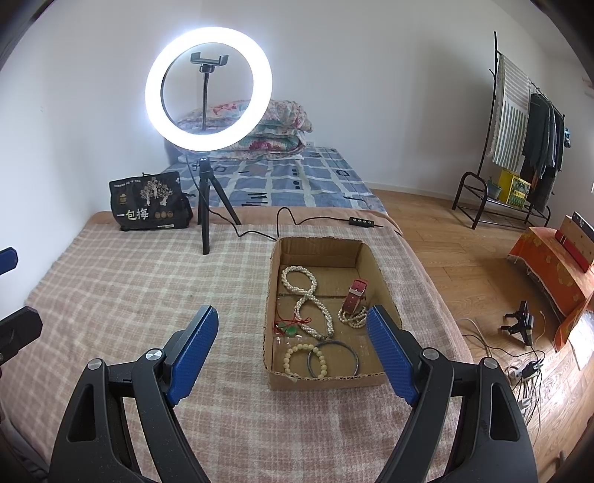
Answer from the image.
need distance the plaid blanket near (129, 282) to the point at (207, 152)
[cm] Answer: roughly 30.4 cm
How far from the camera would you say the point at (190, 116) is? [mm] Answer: roughly 928 mm
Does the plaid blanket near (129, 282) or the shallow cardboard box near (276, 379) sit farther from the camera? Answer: the plaid blanket
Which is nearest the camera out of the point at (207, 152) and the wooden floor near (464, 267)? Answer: the point at (207, 152)
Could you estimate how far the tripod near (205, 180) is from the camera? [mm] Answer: roughly 441 mm
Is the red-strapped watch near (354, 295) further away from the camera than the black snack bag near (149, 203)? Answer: no
